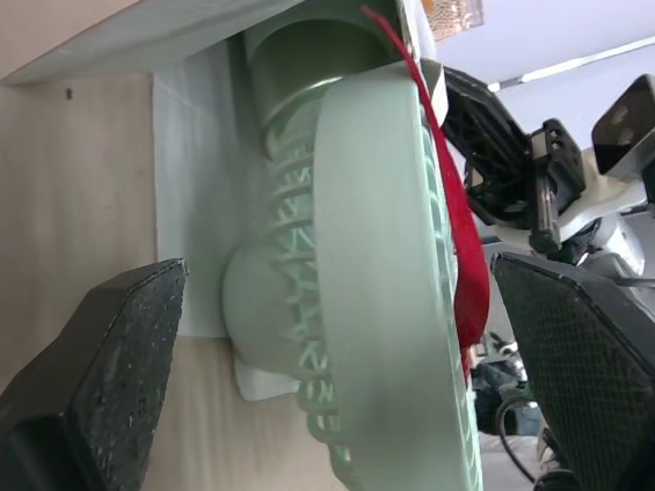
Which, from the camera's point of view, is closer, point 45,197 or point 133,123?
point 45,197

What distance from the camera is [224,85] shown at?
0.182 m

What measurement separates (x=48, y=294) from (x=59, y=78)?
51 mm

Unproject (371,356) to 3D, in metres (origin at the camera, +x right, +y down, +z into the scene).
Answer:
(0.008, 0.021, 0.088)

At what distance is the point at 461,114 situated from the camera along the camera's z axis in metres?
0.228

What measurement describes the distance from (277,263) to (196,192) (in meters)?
0.054

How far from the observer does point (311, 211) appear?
0.100 meters

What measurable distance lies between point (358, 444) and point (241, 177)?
11.8 centimetres

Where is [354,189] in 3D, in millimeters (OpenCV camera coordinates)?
(5, -12, 94)

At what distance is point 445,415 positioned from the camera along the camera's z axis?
3.41 inches

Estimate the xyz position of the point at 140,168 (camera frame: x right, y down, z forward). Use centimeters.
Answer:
(-5.2, -2.2, 12.6)

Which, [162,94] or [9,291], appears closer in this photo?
[9,291]

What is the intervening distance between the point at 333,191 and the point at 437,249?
0.024 meters

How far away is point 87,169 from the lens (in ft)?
0.356

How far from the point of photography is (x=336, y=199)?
3.72 inches

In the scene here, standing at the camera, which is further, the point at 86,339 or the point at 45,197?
the point at 45,197

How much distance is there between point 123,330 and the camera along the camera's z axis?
0.070 m

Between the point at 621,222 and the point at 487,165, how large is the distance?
3.55 inches

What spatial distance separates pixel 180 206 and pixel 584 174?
21.0cm

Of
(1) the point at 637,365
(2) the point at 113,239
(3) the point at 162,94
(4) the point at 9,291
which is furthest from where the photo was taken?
(3) the point at 162,94

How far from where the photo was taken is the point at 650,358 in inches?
2.42

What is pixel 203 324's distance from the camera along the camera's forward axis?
0.138 meters

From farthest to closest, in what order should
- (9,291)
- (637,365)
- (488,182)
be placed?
(488,182) > (9,291) > (637,365)
